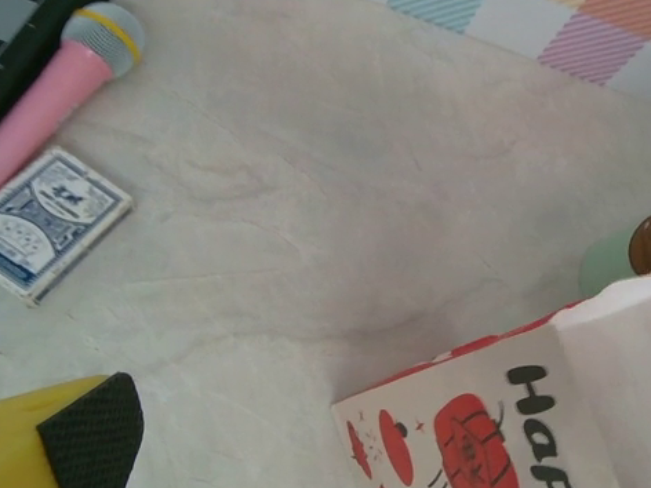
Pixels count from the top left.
How far past the fingertips, in the pointing direction, is the pink microphone, in inches? Round it. 13
Work out how far left or right the pink microphone is from the claw. Report lengths in inches. Round it. Count right as positive. -8
